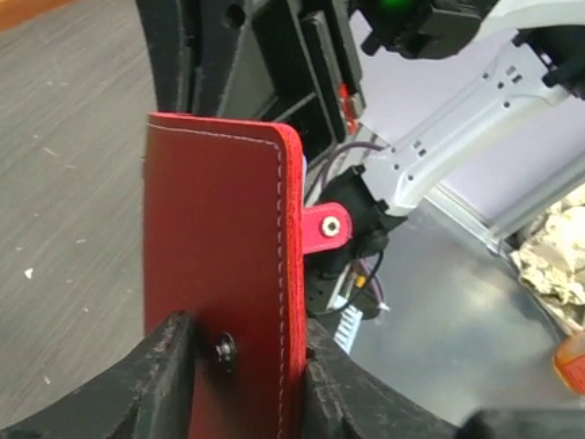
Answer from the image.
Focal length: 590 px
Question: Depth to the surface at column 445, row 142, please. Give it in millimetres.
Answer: roughly 573 millimetres

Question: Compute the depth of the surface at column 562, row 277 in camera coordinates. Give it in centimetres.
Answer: roughly 92.2 centimetres

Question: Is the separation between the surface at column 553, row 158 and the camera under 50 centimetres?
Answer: no

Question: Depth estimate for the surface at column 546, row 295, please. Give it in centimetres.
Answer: roughly 92.2 centimetres

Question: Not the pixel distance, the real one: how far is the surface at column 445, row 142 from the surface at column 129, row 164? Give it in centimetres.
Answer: roughly 34.6 centimetres

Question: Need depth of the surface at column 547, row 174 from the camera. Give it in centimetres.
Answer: roughly 89.9 centimetres

